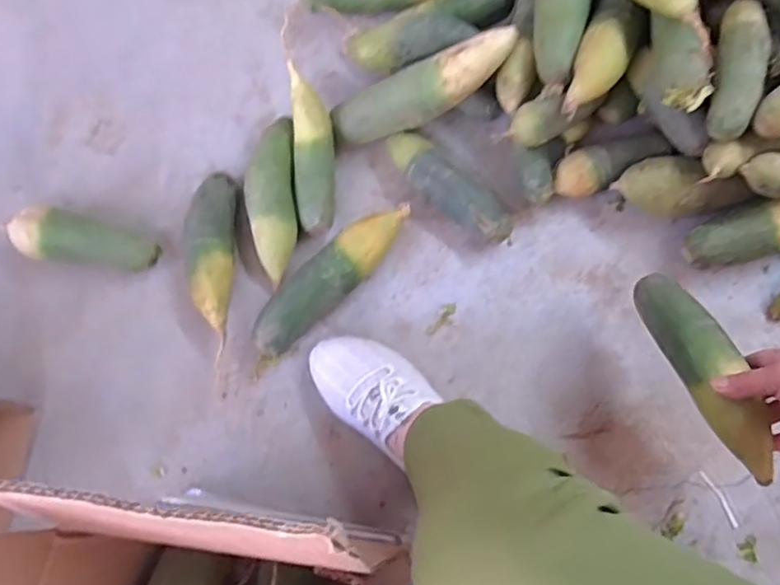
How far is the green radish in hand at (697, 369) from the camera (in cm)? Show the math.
Opposite edges: (644, 277), (773, 480)
Physical span ~ 21.9 cm
Span in the image = sqrt((773 - 644)**2 + (480 - 277)**2) = 241 px
Focal length ~ 630 px
Depth = focal length * physical span / span in the image = 630 * 21.9 / 241 = 57.2 cm
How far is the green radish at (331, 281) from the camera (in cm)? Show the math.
Opposite edges: (255, 342), (408, 207)
Physical span ~ 23.9 cm
Span in the image = sqrt((408 - 255)**2 + (342 - 207)**2) = 204 px
Depth = focal length * physical span / span in the image = 630 * 23.9 / 204 = 73.8 cm
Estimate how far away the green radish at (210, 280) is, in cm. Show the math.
Opposite edges: (221, 172), (215, 365)
Physical span ~ 22.9 cm
Span in the image = sqrt((221 - 215)**2 + (365 - 172)**2) = 193 px
Depth = focal length * physical span / span in the image = 630 * 22.9 / 193 = 74.8 cm
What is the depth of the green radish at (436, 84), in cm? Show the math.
Opposite edges: (335, 128), (518, 36)
Physical span ~ 24.9 cm
Span in the image = sqrt((518 - 335)**2 + (128 - 36)**2) = 205 px
Depth = focal length * physical span / span in the image = 630 * 24.9 / 205 = 76.5 cm
